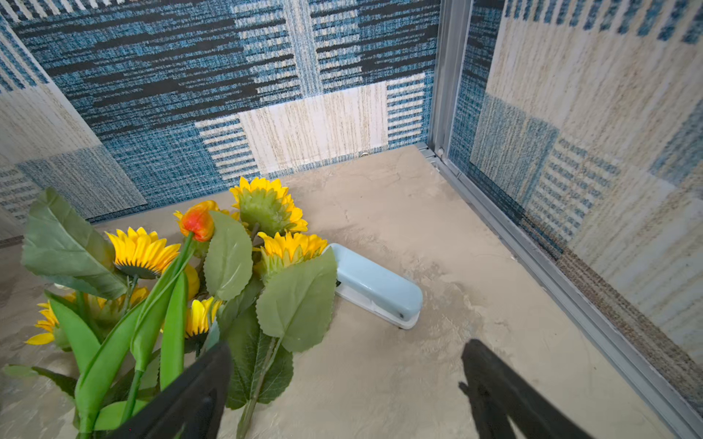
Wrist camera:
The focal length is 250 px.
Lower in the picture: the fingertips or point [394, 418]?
point [394, 418]

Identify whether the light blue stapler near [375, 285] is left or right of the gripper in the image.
right

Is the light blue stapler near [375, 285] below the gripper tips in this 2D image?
no

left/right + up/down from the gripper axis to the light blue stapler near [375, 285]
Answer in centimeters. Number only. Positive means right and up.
2.4, -6.8

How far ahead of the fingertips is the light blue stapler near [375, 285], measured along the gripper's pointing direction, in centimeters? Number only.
11.8

